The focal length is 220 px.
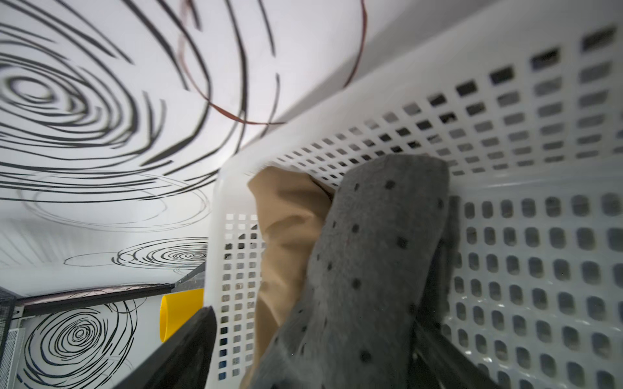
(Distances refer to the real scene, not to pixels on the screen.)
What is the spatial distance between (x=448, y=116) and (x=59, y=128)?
25.5cm

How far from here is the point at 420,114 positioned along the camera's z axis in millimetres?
105

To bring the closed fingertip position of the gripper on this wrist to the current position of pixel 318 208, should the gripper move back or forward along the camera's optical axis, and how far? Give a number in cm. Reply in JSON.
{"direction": "forward", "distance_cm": 8.4}

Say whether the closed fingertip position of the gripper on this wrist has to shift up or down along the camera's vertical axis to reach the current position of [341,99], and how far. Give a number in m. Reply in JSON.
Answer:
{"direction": "up", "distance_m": 0.097}

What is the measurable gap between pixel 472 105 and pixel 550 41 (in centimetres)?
2.9

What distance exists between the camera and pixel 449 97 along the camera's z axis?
0.09 meters

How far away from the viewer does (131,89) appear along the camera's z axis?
14.3 centimetres

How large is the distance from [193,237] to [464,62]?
1.580 ft

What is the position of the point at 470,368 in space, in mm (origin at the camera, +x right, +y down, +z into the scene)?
(47, 46, 62)

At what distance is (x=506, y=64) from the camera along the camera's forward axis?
0.256ft

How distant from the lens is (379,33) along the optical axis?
0.14 meters

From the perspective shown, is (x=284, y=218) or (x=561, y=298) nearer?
(x=561, y=298)

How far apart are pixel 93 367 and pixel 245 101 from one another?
1029 millimetres

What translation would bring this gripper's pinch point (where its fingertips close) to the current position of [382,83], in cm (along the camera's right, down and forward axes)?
(3.4, -9.7, 0.4)

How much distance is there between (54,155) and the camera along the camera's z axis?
0.598 feet

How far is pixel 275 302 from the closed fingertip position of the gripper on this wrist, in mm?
100

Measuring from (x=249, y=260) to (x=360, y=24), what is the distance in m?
0.23

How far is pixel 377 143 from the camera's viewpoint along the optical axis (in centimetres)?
13.0

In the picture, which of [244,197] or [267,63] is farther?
[244,197]

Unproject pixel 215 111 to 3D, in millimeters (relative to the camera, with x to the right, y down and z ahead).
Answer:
(-70, -60, 170)

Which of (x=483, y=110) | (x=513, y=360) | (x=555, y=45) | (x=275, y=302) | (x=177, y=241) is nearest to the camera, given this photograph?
(x=555, y=45)

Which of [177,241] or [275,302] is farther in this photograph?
[177,241]

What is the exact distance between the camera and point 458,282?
5.90 inches

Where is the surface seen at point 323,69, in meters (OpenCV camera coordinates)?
(0.012, -0.081, 0.153)

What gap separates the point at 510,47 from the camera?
0.07 metres

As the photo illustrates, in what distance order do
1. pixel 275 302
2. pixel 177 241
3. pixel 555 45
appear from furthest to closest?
pixel 177 241, pixel 275 302, pixel 555 45

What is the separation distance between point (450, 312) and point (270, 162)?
171mm
